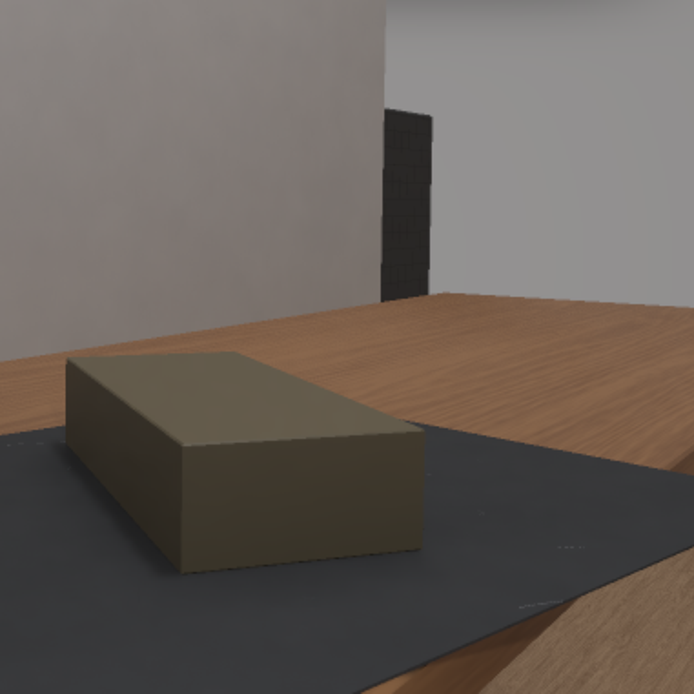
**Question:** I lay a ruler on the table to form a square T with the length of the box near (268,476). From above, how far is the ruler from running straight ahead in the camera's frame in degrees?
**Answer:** About 66°

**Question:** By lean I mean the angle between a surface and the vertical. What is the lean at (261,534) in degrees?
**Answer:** About 0°

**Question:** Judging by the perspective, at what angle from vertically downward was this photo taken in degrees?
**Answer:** About 83°

